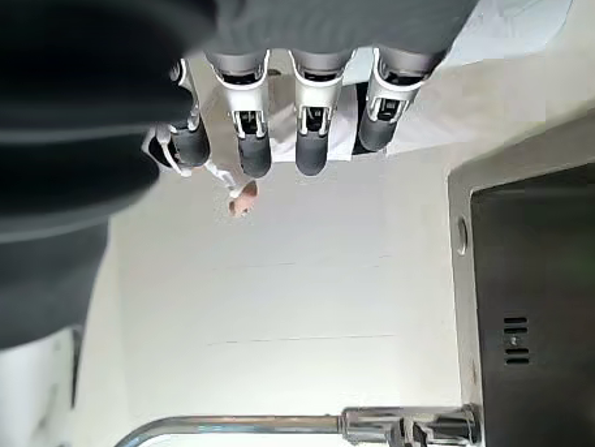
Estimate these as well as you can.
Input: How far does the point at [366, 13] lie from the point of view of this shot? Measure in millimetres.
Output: 81
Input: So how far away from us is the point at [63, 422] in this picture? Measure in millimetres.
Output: 69
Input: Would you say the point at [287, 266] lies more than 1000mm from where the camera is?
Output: Yes.
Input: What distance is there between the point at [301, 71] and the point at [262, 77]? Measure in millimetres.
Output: 13
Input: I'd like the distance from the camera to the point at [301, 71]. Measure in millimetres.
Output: 127
